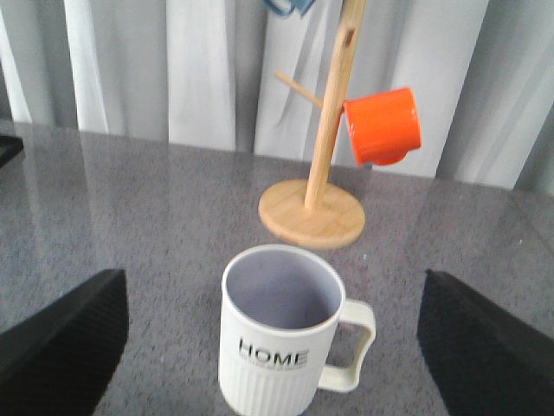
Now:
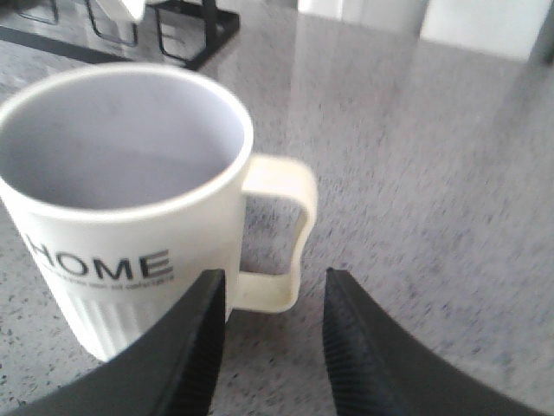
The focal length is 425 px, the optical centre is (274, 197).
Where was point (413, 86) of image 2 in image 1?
[150, 176]
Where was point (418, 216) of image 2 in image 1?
[124, 258]
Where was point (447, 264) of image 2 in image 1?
[133, 282]
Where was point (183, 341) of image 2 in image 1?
on the gripper
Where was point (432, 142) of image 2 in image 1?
[150, 212]
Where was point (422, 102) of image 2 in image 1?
[152, 186]
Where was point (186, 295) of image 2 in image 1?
on the gripper
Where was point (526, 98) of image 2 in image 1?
[225, 175]
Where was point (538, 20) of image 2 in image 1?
[235, 125]
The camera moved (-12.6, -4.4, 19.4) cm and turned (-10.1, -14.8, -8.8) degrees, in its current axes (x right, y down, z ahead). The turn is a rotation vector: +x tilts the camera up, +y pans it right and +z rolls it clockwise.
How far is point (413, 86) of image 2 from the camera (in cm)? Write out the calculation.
In image 1: (150, 176)
Lens distortion: small
With the camera's turn undone = (150, 176) rotated by (10.1, 14.8, 8.8) degrees = (272, 91)
Parallax in x = 272 - 413 = -141 px
Pixels from centre = 272 - 274 = -2 px
Depth = (focal length · move right - pixels from centre · move ahead) / parallax = (425 · (-12.6) - (-2) · 19.4) / (-141) = (-5355 - (-38.8)) / (-141) = -5316.2 / (-141) = 37.7 cm
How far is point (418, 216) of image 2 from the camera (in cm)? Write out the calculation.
In image 1: (124, 258)
Lens distortion: small
With the camera's turn undone = (124, 258) rotated by (10.1, 14.8, 8.8) degrees = (238, 167)
Parallax in x = 238 - 418 = -180 px
Pixels from centre = 238 - 274 = -36 px
Depth = (focal length · move right - pixels from centre · move ahead) / parallax = (425 · (-12.6) - (-36) · 19.4) / (-180) = (-5355 - (-698.4)) / (-180) = -4656.6 / (-180) = 25.9 cm
